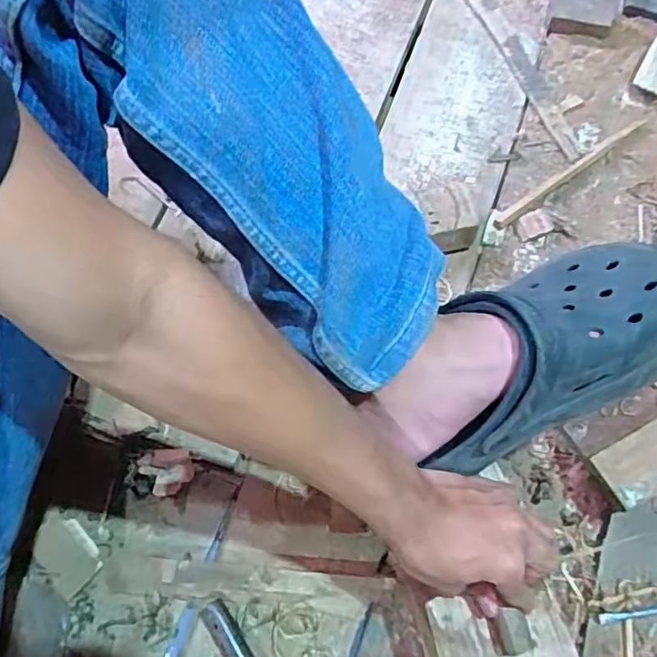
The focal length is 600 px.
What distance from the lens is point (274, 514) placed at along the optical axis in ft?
1.812

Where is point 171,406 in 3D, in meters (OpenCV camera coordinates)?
(-0.076, 0.037, 0.288)

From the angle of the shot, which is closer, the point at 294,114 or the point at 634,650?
the point at 294,114

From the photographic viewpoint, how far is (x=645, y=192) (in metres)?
0.679

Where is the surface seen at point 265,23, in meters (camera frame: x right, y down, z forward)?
(-0.033, -0.161, 0.318)

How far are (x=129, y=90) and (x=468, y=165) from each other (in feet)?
1.546

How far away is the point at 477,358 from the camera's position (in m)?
0.391

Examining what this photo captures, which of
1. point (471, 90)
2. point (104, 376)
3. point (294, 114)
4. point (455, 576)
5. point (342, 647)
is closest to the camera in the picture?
point (104, 376)

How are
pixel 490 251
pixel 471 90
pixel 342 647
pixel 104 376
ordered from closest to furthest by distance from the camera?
pixel 104 376 → pixel 342 647 → pixel 490 251 → pixel 471 90

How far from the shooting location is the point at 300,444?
1.040ft

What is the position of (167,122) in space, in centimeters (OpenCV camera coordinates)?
(-8.0, -10.2, 29.8)

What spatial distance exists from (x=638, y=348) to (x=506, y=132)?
1.244ft

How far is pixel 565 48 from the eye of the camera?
29.33 inches

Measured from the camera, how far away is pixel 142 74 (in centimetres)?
28.8

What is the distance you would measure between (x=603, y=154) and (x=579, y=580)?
0.464 meters

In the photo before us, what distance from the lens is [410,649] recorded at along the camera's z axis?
0.517 metres

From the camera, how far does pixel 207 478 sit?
0.566 meters

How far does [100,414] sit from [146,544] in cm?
13.4

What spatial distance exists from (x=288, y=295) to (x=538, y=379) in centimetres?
16.5

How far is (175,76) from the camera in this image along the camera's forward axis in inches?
11.55

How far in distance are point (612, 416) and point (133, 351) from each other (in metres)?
0.457

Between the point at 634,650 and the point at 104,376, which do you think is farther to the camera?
the point at 634,650

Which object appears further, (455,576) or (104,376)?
(455,576)
